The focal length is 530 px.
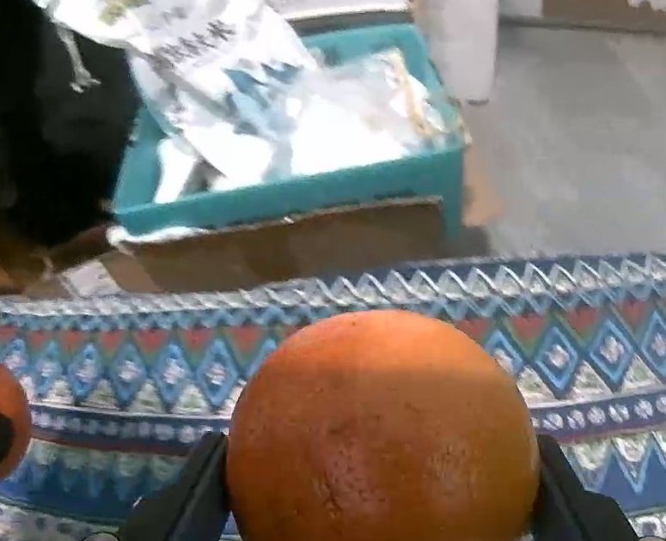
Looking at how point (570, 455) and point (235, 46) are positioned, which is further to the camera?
point (235, 46)

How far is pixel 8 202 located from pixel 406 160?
1.695 ft

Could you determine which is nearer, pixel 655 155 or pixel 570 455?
pixel 570 455

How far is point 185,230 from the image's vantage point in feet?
1.677

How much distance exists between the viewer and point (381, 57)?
43.7 cm

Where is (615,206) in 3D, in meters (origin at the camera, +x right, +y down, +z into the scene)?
(0.515, -0.126, 0.873)

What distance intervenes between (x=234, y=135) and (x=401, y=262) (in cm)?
22.9

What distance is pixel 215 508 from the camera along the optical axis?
9.6cm

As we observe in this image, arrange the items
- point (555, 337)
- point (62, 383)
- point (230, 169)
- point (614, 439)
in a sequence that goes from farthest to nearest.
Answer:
point (230, 169) > point (62, 383) > point (555, 337) > point (614, 439)

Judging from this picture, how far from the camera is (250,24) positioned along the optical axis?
1.887 ft

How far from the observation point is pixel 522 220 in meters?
0.883

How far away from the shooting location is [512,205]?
908 millimetres

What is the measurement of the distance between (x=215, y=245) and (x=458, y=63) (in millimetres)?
778

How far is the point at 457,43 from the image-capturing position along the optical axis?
1.023m

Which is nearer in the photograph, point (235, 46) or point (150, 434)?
point (150, 434)

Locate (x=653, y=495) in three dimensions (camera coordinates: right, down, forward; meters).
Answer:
(0.179, 0.125, 0.239)

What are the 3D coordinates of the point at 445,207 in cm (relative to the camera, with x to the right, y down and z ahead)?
(11.2, -6.4, 52.3)

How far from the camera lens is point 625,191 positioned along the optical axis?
895 millimetres

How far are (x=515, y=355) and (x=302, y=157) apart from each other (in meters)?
0.299

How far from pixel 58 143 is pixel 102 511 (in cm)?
53.6

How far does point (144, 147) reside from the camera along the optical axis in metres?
0.582

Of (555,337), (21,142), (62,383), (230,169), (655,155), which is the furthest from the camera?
(655,155)

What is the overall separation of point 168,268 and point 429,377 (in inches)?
20.18
